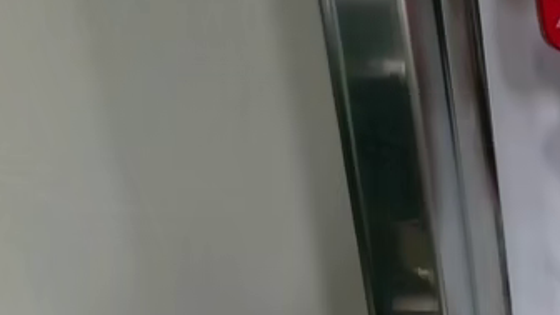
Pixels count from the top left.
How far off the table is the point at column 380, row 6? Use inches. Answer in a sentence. Measured up from the table, the point at column 380, row 6 is at 1.2 inches.
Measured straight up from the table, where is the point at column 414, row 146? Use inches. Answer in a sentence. Relative to the table, the height of the point at column 414, row 146 is 1.2 inches.
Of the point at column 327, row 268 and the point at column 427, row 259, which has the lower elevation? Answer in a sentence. Of the point at column 327, row 268 and the point at column 427, row 259, the point at column 327, row 268 is lower.
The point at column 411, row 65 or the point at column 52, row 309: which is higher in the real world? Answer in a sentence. The one that's higher is the point at column 411, row 65.
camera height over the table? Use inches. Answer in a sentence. The lens's height over the table is 4.7 inches.
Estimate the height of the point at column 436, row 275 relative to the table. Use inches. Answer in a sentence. Measured up from the table, the point at column 436, row 275 is at 1.2 inches.
